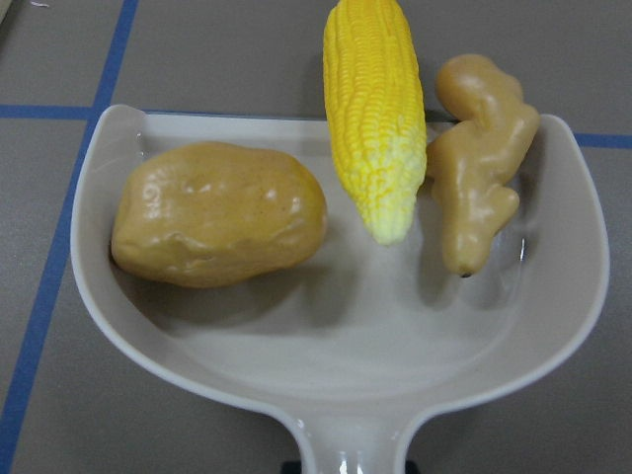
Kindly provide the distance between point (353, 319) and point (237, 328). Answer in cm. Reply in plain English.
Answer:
roughly 5.6cm
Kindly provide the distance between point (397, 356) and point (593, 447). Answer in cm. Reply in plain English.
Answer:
roughly 9.6cm
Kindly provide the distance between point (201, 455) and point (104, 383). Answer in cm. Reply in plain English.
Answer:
roughly 5.5cm
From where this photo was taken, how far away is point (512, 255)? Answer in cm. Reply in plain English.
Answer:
Roughly 24.3cm.
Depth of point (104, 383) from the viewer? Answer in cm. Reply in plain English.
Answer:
I'd say 20.8cm.
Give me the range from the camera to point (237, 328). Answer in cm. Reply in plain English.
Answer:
Roughly 22.0cm.
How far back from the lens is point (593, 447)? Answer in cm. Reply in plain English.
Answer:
The depth is 20.6cm.
